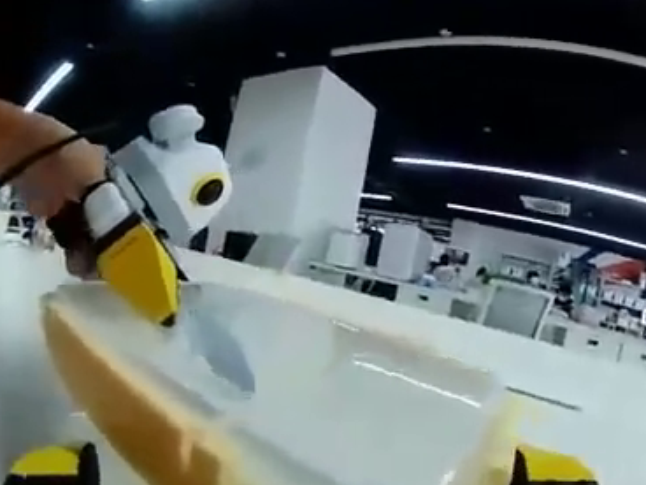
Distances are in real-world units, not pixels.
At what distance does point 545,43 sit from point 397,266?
2.046 metres

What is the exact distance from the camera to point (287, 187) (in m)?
3.152

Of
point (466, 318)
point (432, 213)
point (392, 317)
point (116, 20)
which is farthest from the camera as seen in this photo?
point (432, 213)

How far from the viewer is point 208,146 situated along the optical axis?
23.7 cm

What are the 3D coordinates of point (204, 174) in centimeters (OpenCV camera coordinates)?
(-7.8, -4.6, 23.6)

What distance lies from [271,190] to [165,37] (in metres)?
1.884

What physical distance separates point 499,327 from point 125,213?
2181 mm

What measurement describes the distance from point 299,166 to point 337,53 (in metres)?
1.121

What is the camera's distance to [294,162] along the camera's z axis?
10.330 ft

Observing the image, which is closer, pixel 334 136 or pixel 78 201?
pixel 78 201

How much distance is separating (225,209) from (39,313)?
3.297m

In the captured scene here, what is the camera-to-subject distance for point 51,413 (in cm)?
15.4

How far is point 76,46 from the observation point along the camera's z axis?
292.9cm

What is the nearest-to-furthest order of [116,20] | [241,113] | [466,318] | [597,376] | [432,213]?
[597,376] → [466,318] → [116,20] → [241,113] → [432,213]

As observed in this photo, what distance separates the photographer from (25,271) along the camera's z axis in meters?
0.484

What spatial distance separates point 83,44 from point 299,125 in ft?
8.414

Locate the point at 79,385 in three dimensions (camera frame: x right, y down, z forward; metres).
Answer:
(-0.085, 0.048, 0.102)

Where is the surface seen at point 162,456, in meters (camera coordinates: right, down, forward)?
(-0.039, 0.051, 0.073)

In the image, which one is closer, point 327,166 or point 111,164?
point 111,164

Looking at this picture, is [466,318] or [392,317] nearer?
[392,317]

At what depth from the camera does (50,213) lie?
0.627 feet

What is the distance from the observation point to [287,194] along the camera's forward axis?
3.140 m

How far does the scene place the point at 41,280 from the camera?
456 mm
